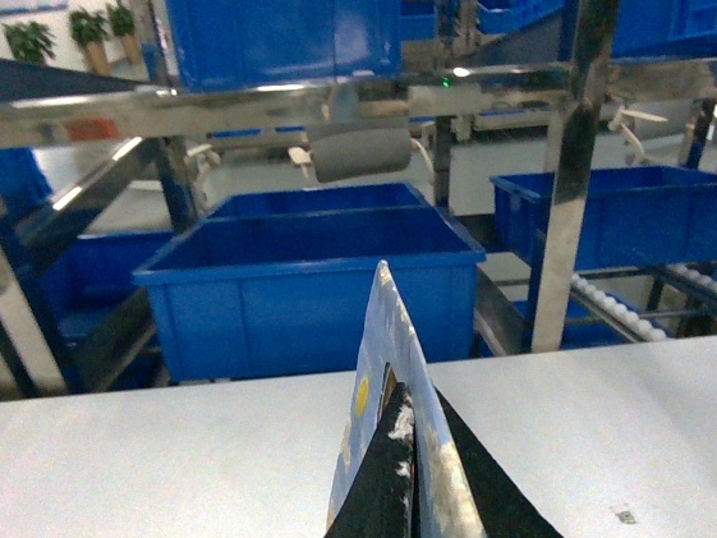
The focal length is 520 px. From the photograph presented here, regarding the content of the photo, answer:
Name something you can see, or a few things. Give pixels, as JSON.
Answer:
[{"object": "flower gift bag", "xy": [387, 390]}, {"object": "conveyor", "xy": [327, 97]}]

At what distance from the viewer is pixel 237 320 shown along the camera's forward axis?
0.699 m

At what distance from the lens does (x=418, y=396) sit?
0.090 meters

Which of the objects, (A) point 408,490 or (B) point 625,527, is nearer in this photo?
(A) point 408,490

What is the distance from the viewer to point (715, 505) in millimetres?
464

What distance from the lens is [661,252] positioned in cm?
107.3

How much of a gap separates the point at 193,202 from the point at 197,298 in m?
0.626

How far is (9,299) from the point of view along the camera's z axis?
59.8 cm

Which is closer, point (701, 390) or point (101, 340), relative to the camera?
point (701, 390)

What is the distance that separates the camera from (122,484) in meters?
0.528

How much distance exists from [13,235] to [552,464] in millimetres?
638

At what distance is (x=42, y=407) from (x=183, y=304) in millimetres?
207

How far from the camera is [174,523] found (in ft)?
1.593

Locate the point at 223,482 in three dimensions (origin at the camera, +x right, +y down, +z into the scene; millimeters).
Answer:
(-138, 219, 522)

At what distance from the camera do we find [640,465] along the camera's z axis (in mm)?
505

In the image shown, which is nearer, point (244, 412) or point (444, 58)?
point (244, 412)

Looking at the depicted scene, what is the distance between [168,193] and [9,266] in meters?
0.697

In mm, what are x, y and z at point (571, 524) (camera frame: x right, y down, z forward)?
(193, 232, 456)
